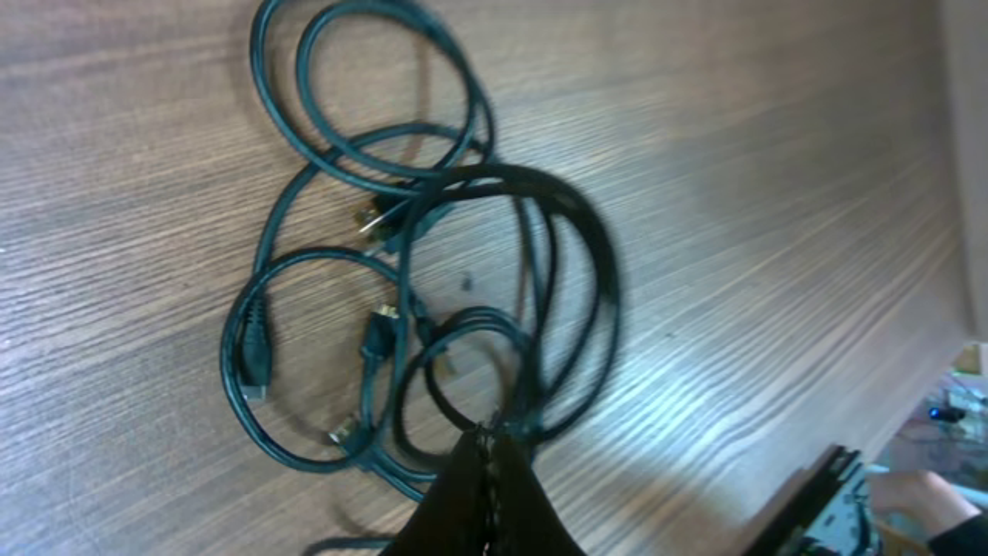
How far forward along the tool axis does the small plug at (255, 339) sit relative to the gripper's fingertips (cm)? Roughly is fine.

11 centimetres

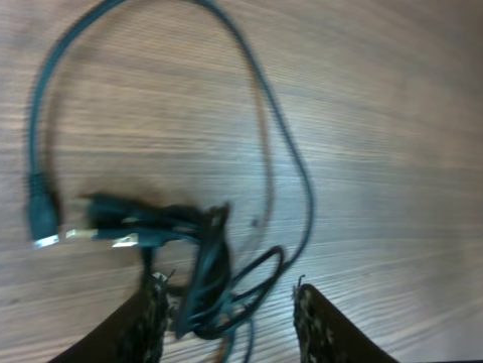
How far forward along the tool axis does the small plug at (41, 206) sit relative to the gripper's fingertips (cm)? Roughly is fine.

9 centimetres

